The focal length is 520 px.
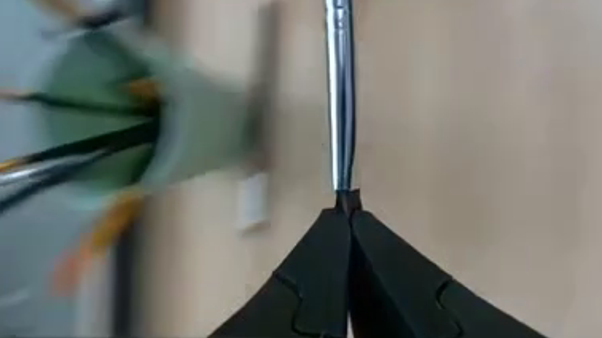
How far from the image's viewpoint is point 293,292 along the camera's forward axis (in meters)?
0.07

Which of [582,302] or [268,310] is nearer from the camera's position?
[268,310]

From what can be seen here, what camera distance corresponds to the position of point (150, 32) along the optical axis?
1.110 ft

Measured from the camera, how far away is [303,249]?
0.09 metres

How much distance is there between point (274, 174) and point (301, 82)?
58 millimetres

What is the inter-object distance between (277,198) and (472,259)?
116 mm

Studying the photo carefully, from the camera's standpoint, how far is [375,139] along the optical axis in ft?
0.96

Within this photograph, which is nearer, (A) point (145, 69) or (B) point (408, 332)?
(B) point (408, 332)

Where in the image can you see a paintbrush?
(336, 39)

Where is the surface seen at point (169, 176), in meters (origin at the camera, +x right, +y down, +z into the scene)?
(-0.061, 0.003, 0.241)

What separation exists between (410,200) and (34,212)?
4.496 feet

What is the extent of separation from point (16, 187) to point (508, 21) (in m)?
0.25

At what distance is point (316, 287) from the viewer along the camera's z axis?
72 millimetres

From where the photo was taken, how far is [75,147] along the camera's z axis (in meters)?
0.24

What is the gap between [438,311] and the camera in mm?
66

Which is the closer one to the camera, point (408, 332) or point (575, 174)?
point (408, 332)

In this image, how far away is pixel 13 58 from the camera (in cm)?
141.3

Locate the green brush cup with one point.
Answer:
(129, 142)

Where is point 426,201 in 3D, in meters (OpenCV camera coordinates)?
(0.069, 0.018, 0.285)
